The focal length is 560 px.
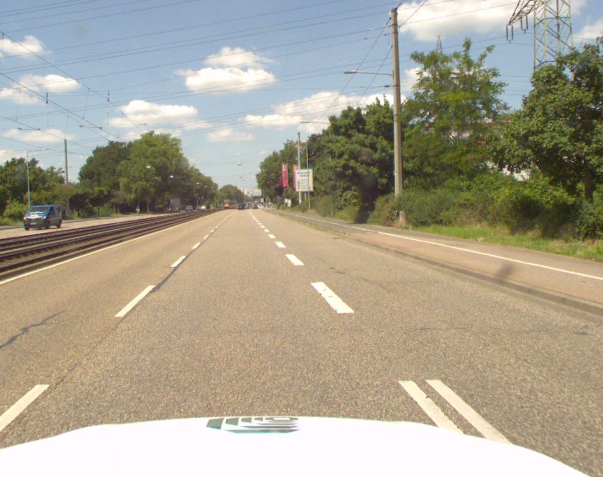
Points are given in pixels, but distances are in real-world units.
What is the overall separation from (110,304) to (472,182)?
70.2 ft

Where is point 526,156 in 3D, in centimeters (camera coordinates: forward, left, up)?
(1623, -613, 228)

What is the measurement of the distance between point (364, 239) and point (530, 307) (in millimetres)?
13713

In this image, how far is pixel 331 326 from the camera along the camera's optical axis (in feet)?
23.1

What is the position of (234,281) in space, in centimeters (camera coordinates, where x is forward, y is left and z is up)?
(1117, 138, -82)

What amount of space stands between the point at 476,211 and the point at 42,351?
66.8 feet

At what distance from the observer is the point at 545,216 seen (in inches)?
736

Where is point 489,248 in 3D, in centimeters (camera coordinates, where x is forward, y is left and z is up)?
(1625, -509, -25)

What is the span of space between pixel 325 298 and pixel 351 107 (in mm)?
29109

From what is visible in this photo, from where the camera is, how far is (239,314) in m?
7.96

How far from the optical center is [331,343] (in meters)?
6.30

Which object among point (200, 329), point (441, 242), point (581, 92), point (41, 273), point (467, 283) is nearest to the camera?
point (200, 329)

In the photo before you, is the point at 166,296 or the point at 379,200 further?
the point at 379,200

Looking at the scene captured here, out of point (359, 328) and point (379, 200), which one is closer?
point (359, 328)

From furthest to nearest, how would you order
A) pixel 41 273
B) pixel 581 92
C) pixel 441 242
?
pixel 441 242 → pixel 581 92 → pixel 41 273

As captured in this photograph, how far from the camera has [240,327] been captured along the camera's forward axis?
6982 millimetres

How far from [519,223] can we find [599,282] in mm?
10874

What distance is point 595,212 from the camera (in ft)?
52.4

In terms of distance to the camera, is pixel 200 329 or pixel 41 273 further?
pixel 41 273

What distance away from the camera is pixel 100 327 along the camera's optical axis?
23.2ft

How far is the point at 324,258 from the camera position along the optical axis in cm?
1539

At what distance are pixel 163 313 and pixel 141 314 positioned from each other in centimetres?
31

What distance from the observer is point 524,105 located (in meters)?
18.1
